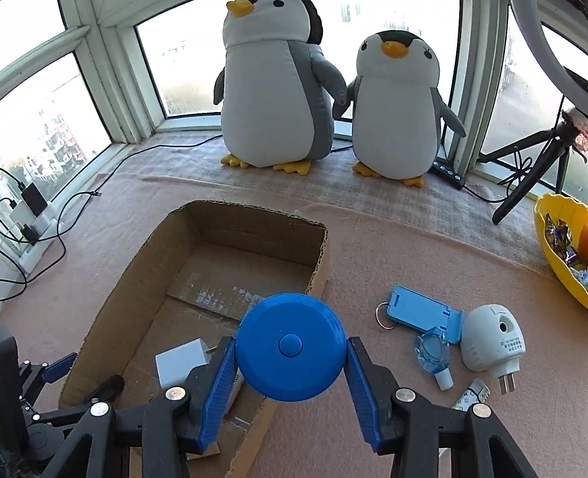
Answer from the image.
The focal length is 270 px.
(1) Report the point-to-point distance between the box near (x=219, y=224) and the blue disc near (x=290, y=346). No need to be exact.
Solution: 20 centimetres
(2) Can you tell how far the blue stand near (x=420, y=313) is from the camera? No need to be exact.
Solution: 22 centimetres
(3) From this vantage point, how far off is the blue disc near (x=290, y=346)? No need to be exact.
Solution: 10 centimetres
